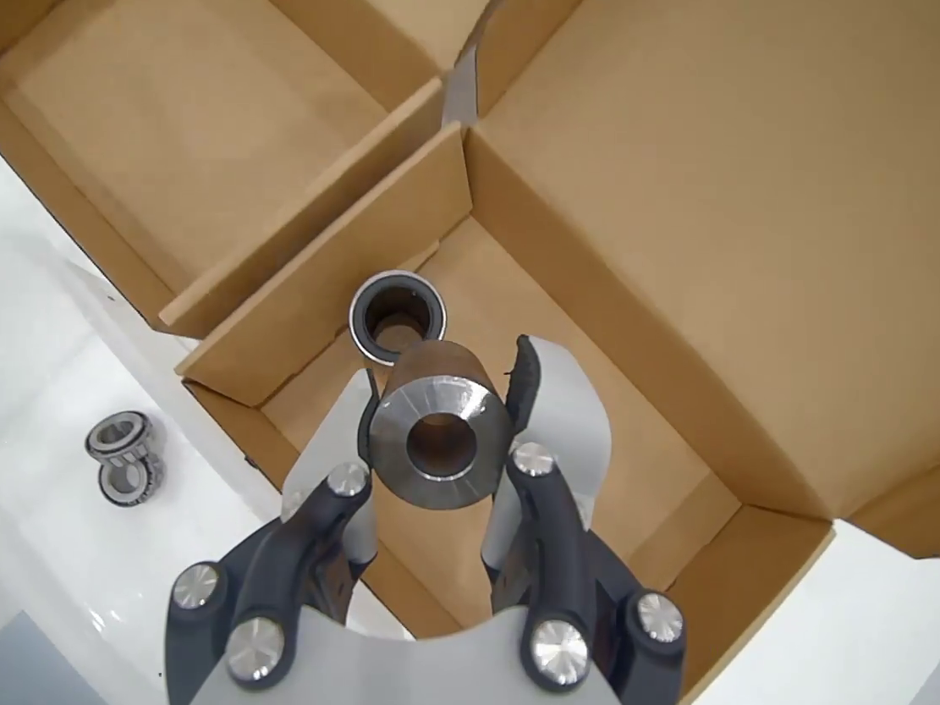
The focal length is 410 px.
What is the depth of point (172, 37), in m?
0.285
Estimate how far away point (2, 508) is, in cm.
25.9
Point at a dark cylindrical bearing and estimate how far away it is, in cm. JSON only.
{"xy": [395, 309], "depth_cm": 24.4}
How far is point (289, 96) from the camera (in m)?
0.285
